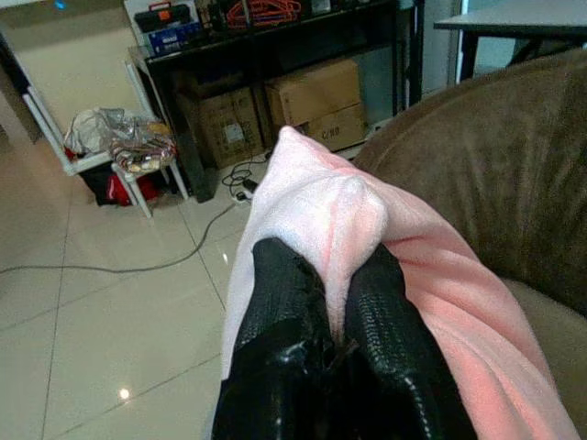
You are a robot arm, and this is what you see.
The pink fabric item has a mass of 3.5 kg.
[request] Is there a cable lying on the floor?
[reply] Yes, a cable is lying on the floor.
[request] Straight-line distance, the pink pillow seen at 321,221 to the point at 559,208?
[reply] 59.8 cm
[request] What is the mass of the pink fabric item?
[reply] 3.5 kg
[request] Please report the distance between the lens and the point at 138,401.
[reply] 100.9 cm
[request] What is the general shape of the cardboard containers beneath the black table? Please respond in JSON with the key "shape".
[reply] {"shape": "rectangular"}
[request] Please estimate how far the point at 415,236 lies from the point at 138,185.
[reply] 194.2 cm
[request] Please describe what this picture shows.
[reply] A black gripper is holding a soft pink fabric item beside a brown sofa, with a tiled floor, a black table, cardboard boxes and a small white stand in the background.
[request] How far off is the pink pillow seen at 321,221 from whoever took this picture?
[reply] 7.8 cm
